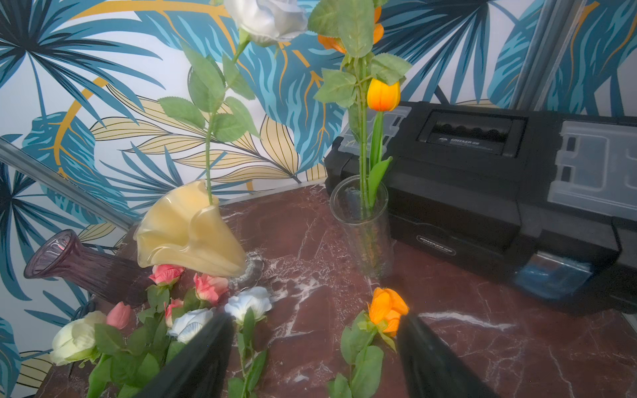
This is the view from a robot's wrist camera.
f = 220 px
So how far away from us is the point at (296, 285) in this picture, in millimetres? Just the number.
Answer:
472
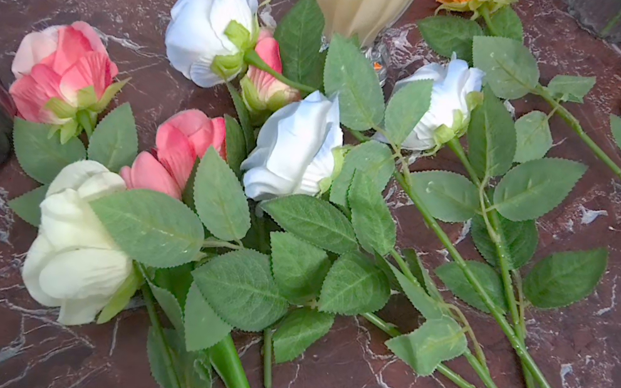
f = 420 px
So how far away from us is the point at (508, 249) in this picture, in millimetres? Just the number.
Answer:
331
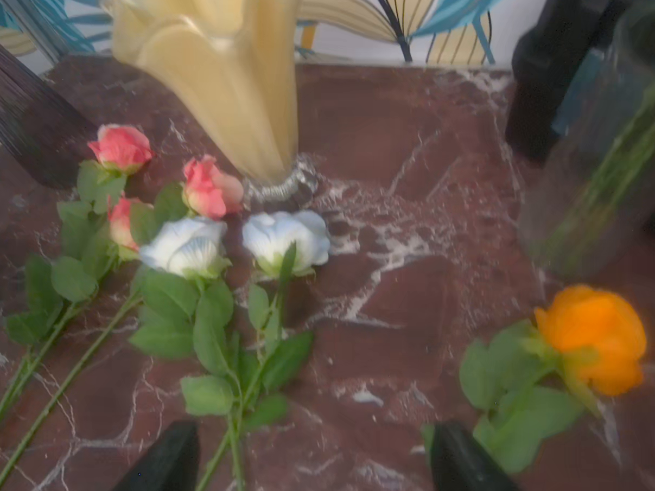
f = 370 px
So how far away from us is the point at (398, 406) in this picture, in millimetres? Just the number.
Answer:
317
